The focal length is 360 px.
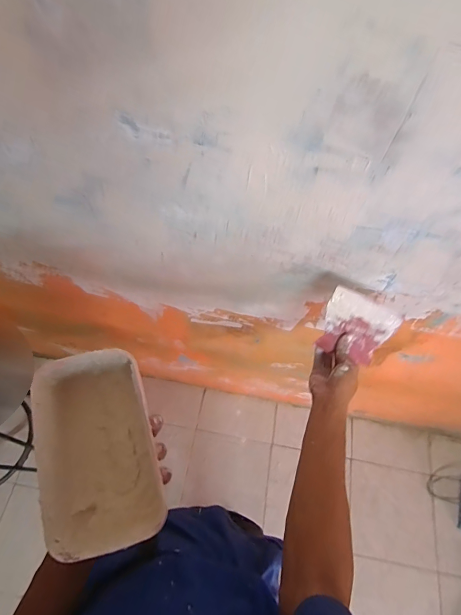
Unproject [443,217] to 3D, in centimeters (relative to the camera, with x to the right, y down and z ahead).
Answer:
(26.7, -11.3, 44.8)

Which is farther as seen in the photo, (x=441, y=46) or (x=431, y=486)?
(x=431, y=486)

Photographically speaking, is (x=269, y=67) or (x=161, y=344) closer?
(x=269, y=67)

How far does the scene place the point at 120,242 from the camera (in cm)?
62.0

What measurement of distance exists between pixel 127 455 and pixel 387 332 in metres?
0.427

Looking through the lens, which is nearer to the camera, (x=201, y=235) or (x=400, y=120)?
(x=400, y=120)

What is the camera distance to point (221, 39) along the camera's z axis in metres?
0.319

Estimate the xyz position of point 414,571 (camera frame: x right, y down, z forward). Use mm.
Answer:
(618, 886, 1200)

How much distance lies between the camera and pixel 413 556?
1.216 m

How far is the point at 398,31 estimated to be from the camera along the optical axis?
0.290 m

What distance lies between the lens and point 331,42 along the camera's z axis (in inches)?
12.06

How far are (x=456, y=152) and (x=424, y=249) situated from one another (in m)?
0.161

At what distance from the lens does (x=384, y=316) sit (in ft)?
1.863

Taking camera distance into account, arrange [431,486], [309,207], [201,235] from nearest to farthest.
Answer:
[309,207]
[201,235]
[431,486]

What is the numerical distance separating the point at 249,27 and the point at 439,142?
0.711 ft

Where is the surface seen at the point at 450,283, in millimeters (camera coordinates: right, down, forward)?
(343, -38, 557)

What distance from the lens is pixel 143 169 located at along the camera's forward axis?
0.469 m

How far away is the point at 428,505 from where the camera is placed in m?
1.272

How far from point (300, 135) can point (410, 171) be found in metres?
0.130

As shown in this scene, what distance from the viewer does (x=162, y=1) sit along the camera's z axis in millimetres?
301

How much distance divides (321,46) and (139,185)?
280 millimetres

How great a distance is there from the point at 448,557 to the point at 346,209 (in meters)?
1.347

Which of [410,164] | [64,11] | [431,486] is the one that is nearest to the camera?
[64,11]
